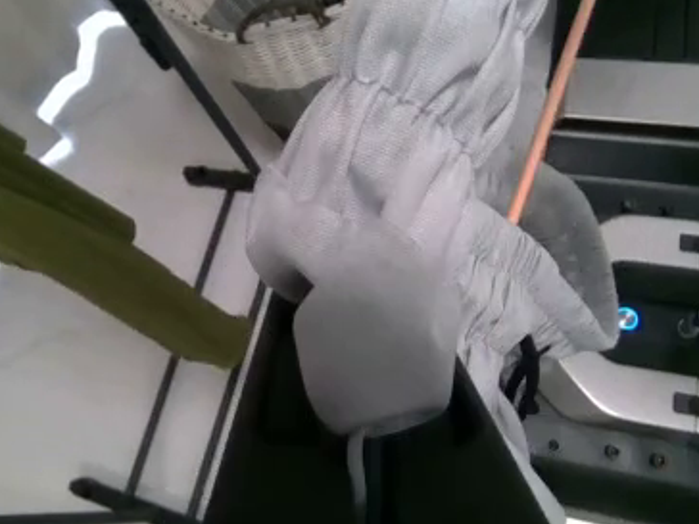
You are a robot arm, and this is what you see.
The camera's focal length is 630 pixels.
Looking at this photo, is the surface at (152, 108) farther from the camera than the surface at (25, 369)?
A) Yes
B) No
-> A)
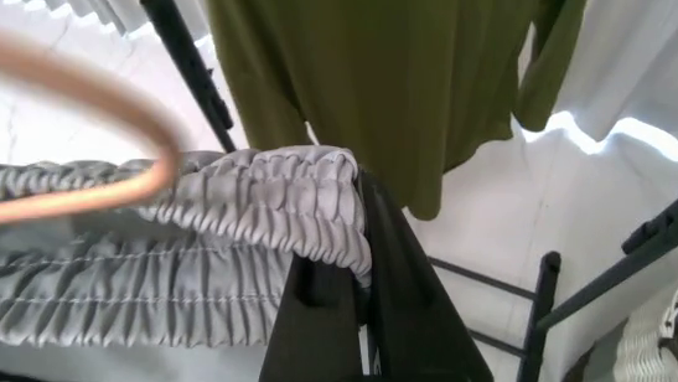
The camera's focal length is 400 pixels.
Looking at this photo, is the surface at (527, 381) farther from the camera than the surface at (24, 20)?
A) No
B) Yes
-> A)
